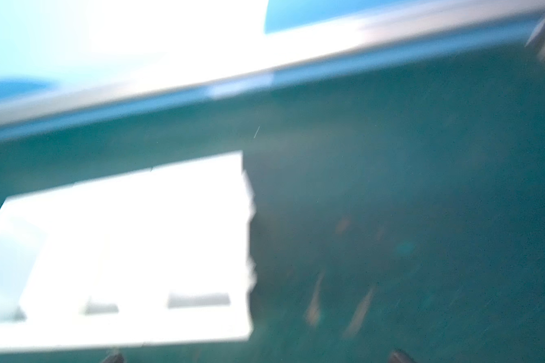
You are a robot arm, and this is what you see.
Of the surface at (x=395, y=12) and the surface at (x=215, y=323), the surface at (x=395, y=12) is higher.
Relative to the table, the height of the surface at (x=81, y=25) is 15.0 cm.
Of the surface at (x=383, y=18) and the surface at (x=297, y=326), the surface at (x=383, y=18) is higher.
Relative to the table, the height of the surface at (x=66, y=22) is 15.9 cm.
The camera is 30.6 cm above the table.
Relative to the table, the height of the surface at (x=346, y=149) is 0.0 cm.
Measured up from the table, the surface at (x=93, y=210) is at 3.9 cm.
